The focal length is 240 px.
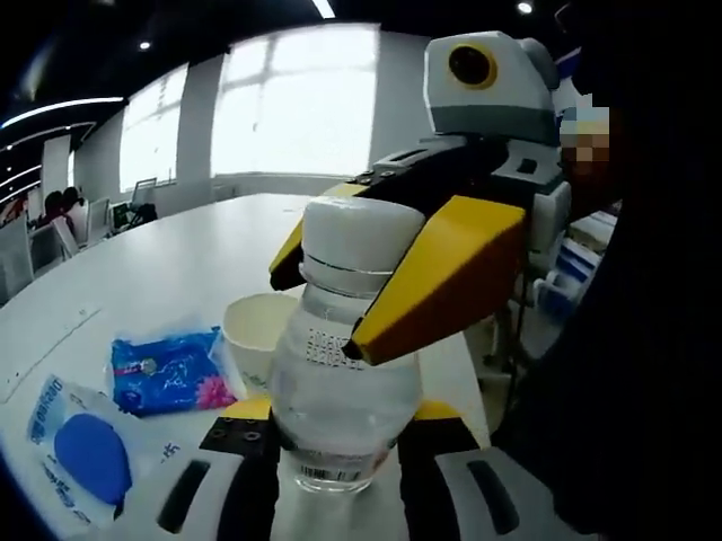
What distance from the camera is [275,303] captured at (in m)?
0.198

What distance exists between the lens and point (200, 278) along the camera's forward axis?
1.228 feet

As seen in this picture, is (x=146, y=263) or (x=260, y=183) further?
(x=260, y=183)

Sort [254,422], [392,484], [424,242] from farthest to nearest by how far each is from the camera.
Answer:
[392,484], [254,422], [424,242]

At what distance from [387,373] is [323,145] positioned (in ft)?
7.872

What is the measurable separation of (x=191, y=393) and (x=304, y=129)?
8.077ft

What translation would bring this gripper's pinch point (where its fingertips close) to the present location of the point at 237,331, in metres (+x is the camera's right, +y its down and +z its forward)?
(-0.088, -0.014, 0.052)

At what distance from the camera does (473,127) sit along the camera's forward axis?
91 mm

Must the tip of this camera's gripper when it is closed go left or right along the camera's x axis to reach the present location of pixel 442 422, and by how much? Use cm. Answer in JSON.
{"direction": "right", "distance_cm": 3.9}

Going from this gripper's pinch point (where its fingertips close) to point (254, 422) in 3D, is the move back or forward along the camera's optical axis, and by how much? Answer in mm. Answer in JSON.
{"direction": "back", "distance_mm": 47}

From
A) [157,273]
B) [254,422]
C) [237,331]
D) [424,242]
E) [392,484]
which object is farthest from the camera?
[157,273]

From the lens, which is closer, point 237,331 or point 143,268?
point 237,331

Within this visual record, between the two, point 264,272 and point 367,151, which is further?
point 367,151

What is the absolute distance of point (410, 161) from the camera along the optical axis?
0.305 ft

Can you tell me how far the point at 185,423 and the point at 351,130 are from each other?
2.339 m

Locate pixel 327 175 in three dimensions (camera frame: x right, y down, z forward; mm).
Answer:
(-213, -1077, 2131)

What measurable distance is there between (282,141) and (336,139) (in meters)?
0.588

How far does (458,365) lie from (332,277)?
25.3cm

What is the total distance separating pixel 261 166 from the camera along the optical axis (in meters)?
2.233

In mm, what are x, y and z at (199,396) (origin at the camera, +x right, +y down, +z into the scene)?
(-135, 98, 167)

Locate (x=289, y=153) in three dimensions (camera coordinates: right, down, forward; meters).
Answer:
(-0.615, -1.355, 2.117)

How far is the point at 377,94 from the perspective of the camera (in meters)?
1.614

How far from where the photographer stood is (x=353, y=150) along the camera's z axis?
1962 millimetres

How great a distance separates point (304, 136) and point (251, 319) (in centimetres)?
238.4

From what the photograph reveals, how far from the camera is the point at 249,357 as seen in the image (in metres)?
0.140

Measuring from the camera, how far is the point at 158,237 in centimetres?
59.1

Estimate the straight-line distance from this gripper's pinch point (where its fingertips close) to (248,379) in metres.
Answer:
0.069
